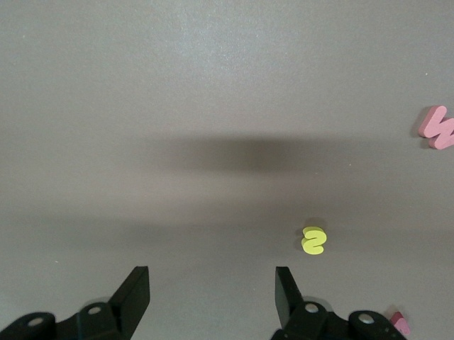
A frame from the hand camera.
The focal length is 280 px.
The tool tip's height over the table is 3 inches.
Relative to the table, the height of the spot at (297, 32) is 0 inches.
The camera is 9 inches above the table.
